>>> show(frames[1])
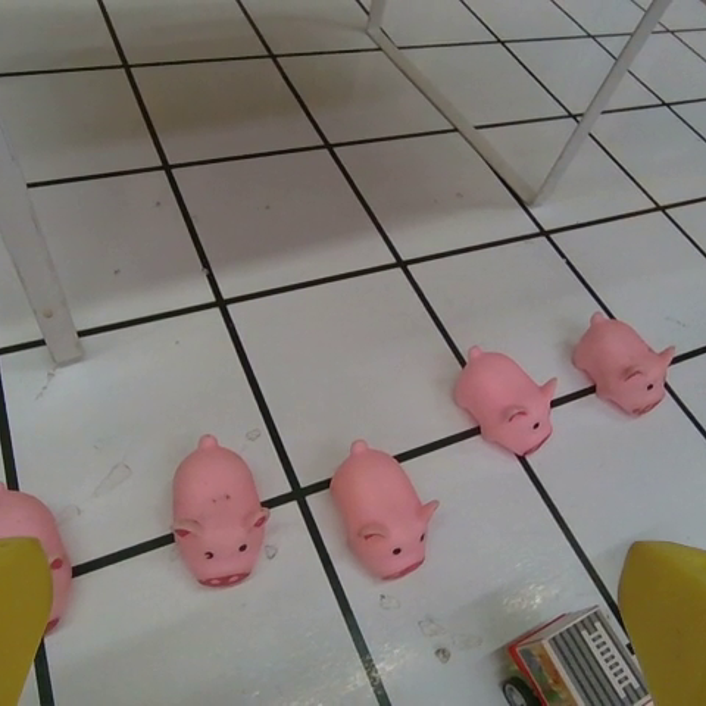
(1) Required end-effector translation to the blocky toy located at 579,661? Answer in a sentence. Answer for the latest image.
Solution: The fingertips need to go 77 millimeters right, 91 millimeters down and 49 millimeters forward.
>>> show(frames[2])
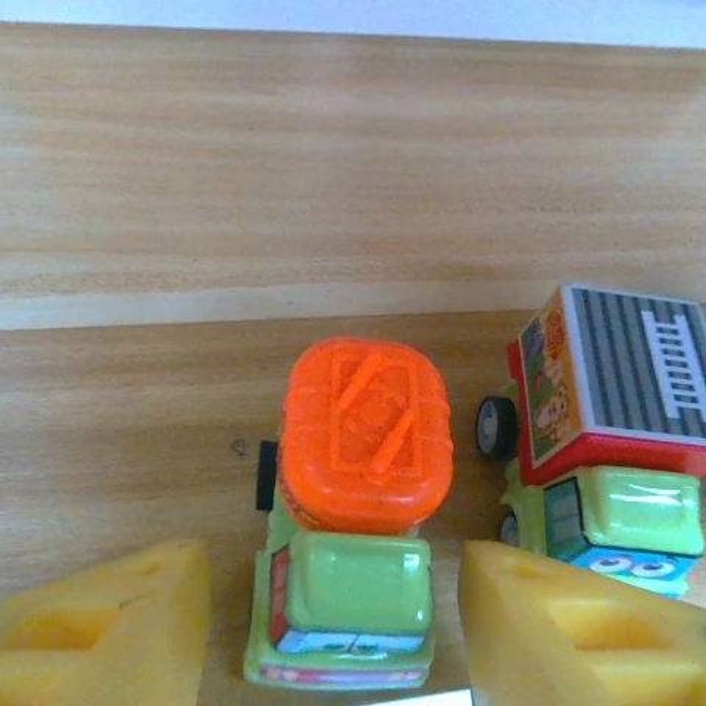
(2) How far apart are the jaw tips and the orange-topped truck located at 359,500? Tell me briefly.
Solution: I'd put it at 22 millimeters.
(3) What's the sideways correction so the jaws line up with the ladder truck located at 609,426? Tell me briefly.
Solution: About 41 millimeters right.
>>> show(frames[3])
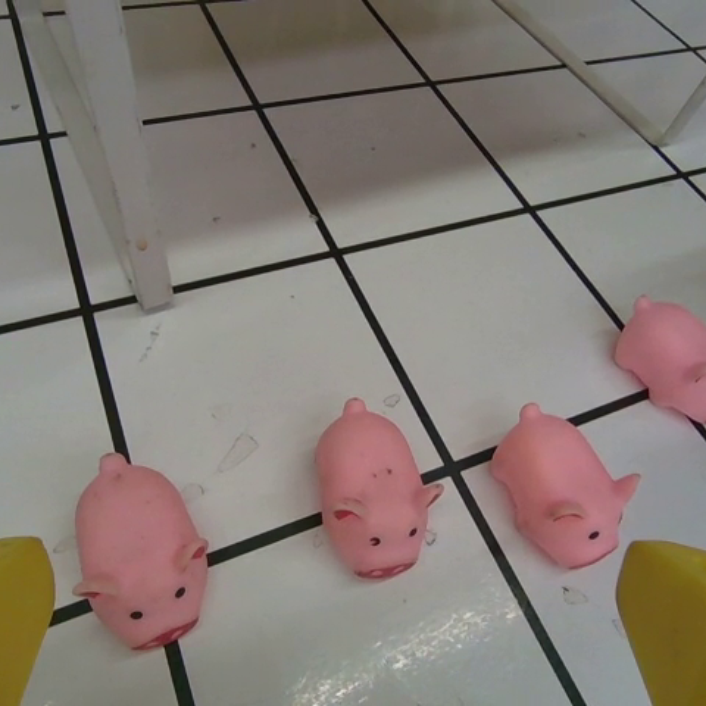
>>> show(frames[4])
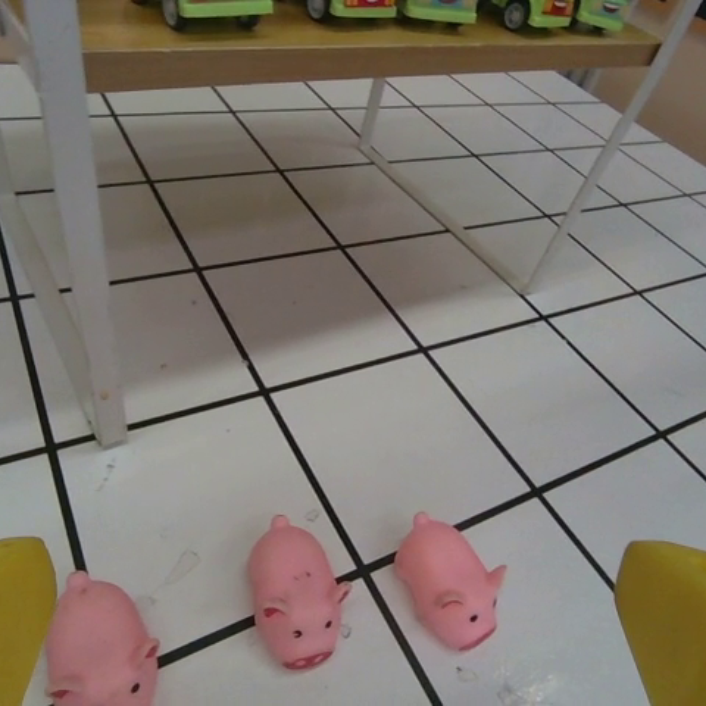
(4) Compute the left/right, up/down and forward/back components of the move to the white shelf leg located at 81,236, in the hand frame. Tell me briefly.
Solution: It needs 77 millimeters left, 26 millimeters up and 107 millimeters forward.
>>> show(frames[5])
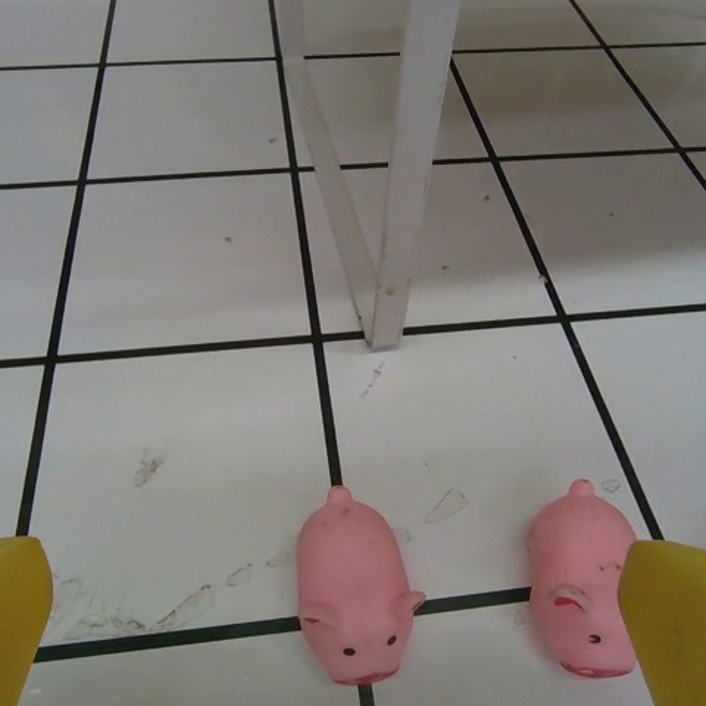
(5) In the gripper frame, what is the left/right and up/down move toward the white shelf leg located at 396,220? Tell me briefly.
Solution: 18 millimeters right and 32 millimeters up.
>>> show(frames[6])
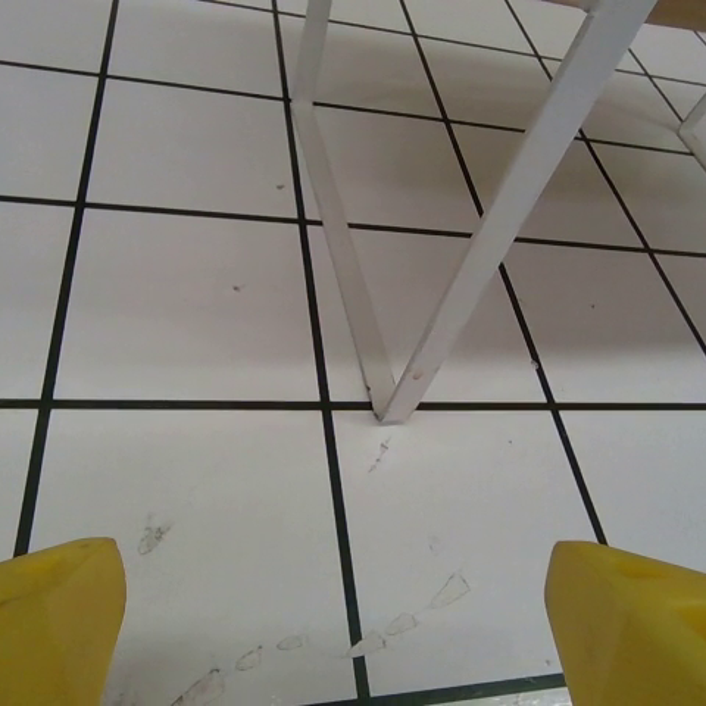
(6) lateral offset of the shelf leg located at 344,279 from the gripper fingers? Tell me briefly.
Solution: About 6 millimeters right, I think.
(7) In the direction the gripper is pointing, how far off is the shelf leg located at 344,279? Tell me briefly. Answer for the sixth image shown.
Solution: Roughly 181 millimeters ahead of the tips.
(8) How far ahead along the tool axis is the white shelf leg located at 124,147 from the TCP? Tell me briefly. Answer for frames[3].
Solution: Looks like 94 millimeters.
